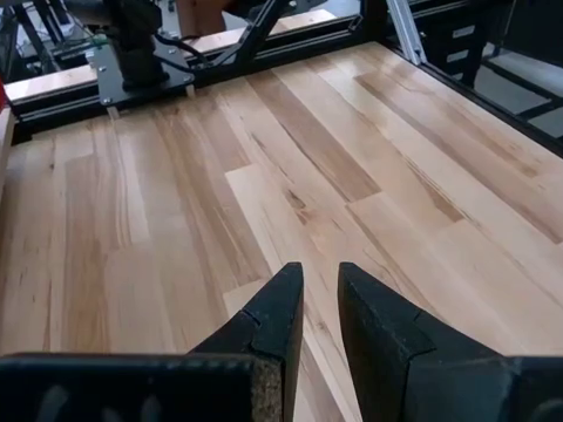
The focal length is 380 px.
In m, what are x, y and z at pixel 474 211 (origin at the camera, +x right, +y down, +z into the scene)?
(0.174, 0.001, 0.338)

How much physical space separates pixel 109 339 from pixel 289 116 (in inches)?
12.50

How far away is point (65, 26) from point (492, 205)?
305.4 cm

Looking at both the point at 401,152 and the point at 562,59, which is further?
the point at 562,59

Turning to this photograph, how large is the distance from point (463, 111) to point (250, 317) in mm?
459

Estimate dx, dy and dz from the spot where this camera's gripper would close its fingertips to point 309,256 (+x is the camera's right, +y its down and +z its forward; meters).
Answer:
(0.011, 0.018, 0.212)

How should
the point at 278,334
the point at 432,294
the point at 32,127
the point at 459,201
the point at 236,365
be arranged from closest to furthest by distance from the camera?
the point at 236,365
the point at 278,334
the point at 432,294
the point at 459,201
the point at 32,127

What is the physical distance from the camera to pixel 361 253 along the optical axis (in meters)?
0.317

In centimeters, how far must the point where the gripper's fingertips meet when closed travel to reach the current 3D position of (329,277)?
20.0

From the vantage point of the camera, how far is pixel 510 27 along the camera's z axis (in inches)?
87.64

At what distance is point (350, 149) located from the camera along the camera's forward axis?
0.417 m

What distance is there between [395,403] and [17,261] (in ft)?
1.259

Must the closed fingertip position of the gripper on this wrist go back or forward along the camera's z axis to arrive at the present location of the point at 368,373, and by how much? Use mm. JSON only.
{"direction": "back", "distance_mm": 32}

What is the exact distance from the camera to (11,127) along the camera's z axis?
44.4 cm

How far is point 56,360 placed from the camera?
35mm

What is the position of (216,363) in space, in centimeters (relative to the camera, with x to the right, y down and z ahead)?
(-0.6, 1.4, 3.5)

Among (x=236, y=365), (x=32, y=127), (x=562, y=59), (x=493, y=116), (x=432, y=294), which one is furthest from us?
(x=562, y=59)

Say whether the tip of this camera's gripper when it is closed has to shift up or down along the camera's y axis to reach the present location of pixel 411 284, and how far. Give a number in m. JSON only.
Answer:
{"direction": "down", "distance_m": 0.037}

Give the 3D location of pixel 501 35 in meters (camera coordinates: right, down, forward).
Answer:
(1.357, -1.081, 2.299)

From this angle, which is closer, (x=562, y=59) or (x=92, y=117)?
(x=92, y=117)

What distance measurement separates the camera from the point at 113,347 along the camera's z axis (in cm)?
27.9

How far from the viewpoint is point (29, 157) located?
466mm

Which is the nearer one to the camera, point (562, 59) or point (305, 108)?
point (305, 108)

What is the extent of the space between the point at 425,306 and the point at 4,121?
1.606 ft

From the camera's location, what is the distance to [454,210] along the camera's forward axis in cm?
34.0

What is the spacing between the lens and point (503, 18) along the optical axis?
7.345 ft

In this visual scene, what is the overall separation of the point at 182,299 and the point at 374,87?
1.222 ft
